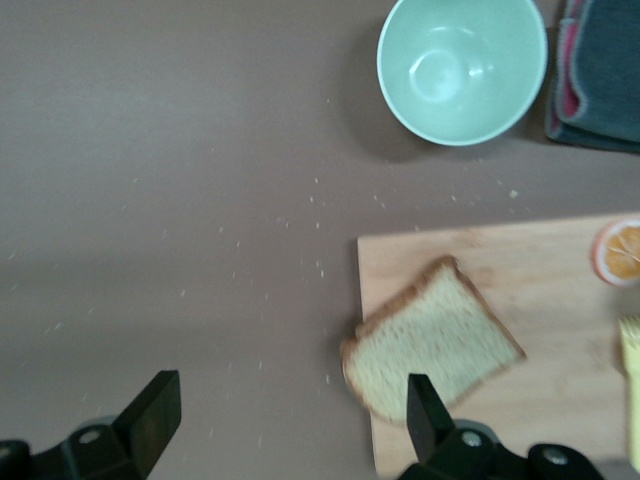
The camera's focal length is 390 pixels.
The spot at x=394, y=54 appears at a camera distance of twenty-nine centimetres.
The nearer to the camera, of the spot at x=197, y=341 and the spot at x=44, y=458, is the spot at x=44, y=458.
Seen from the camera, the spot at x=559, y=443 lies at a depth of thirty-seven centimetres.
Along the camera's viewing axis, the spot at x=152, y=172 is thirty-four centimetres out.
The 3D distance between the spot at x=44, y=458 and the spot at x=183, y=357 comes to twenty-eight centimetres.
